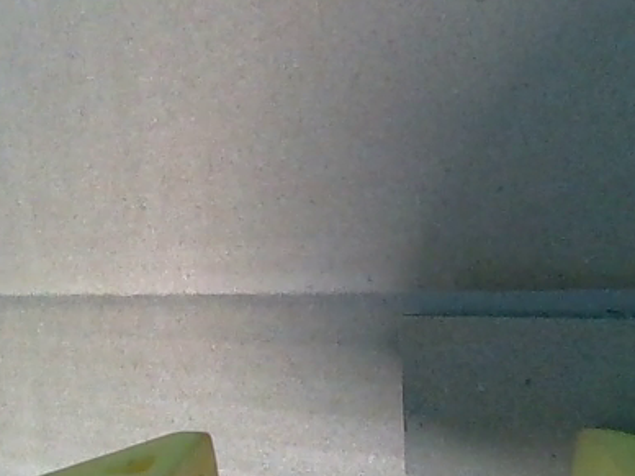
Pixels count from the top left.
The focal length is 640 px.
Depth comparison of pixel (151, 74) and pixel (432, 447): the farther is pixel (151, 74).
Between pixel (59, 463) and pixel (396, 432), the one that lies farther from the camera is pixel (59, 463).
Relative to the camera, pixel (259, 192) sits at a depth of 0.13 meters.
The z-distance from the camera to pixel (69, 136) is 0.16 meters.
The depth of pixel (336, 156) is 0.12 meters.
